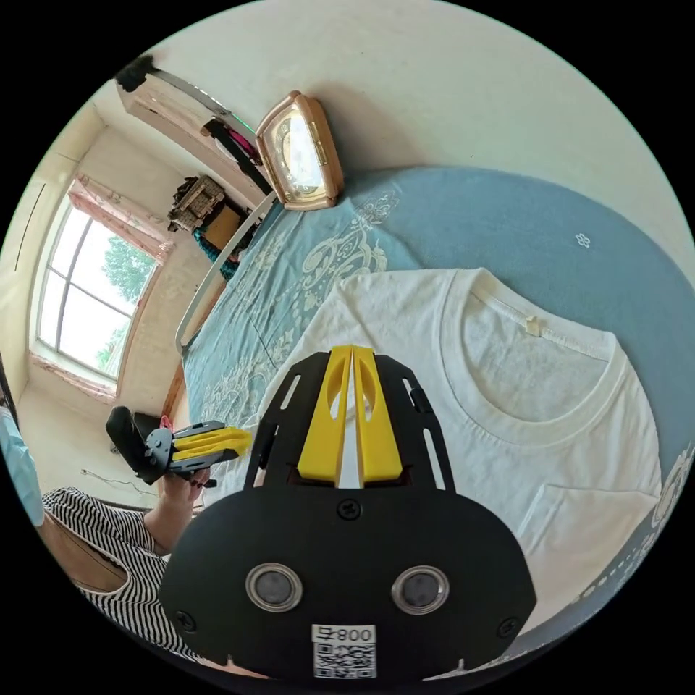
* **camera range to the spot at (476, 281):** 0.193 m
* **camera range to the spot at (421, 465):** 0.060 m
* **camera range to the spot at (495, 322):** 0.179 m
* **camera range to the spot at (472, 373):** 0.180 m
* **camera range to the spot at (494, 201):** 0.213 m
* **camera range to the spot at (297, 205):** 0.582 m
